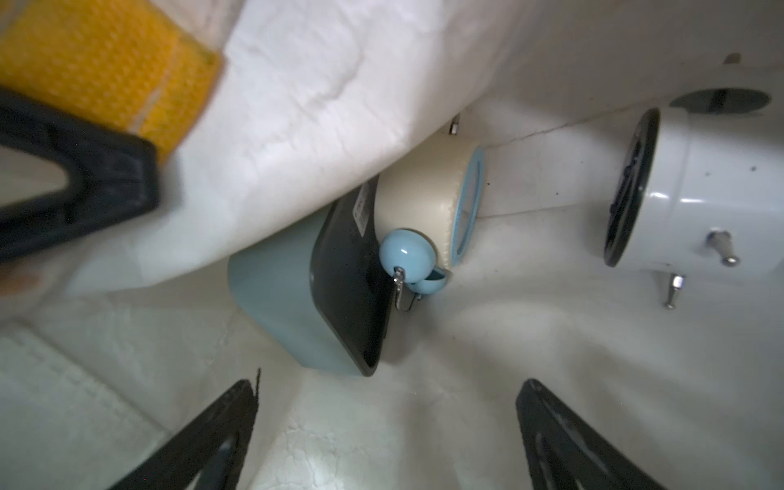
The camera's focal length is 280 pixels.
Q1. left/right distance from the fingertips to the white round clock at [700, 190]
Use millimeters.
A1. 128 millimetres to the right.

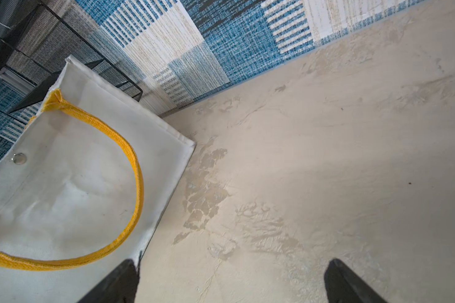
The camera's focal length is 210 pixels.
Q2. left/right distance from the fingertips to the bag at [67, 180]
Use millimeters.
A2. 237 millimetres to the left.

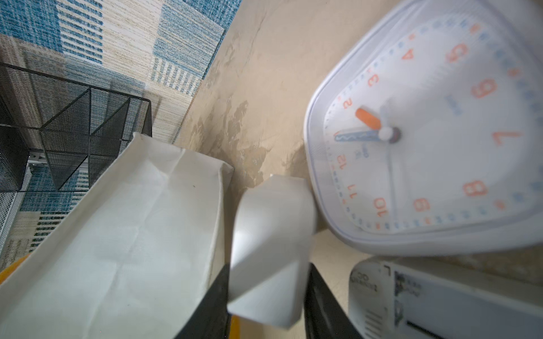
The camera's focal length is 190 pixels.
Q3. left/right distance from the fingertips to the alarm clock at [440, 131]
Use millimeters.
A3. 64 millimetres to the right.

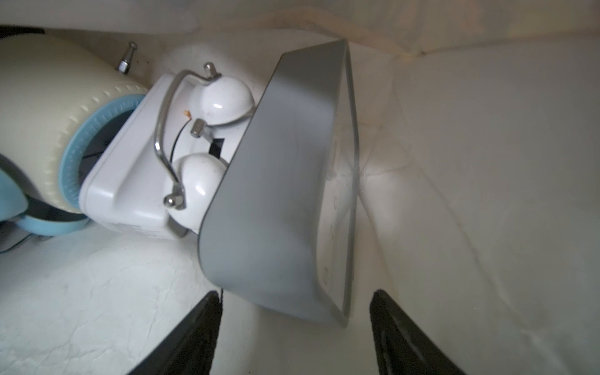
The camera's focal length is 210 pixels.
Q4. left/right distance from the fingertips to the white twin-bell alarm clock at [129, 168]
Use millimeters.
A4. 78 millimetres to the left.

